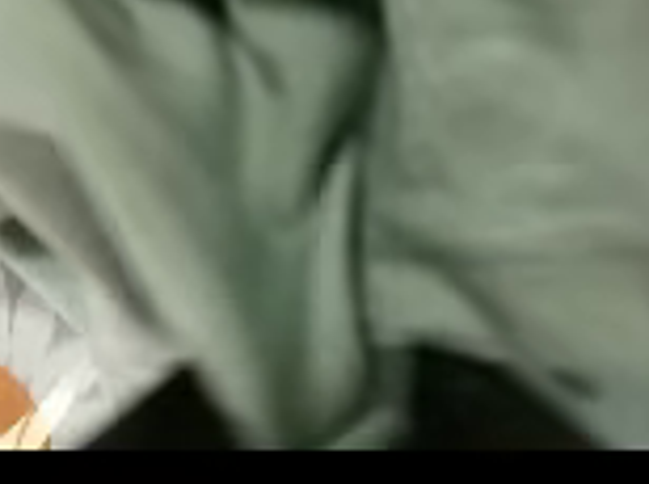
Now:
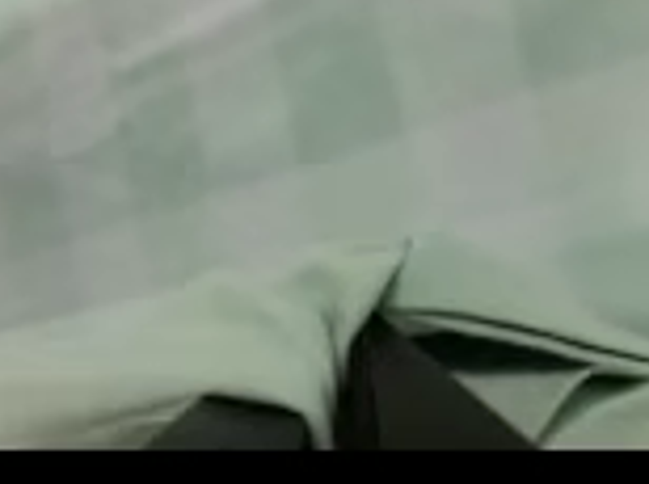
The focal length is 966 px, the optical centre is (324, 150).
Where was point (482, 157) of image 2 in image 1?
out of view
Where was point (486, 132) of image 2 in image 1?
out of view
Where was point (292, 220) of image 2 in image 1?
out of view
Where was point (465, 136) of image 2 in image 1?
out of view
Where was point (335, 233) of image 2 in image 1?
out of view
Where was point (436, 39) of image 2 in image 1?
out of view
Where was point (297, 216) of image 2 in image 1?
out of view
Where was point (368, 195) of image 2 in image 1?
out of view
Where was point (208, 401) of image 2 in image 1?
on the gripper
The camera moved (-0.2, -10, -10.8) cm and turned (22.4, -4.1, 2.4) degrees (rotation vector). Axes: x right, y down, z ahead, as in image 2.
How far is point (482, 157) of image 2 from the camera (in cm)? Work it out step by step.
Same point in image 1: out of view, so can't triangulate
Estimated depth: about 25.0 cm
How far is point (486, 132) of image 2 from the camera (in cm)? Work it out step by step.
Same point in image 1: out of view, so can't triangulate
Estimated depth: about 24.9 cm
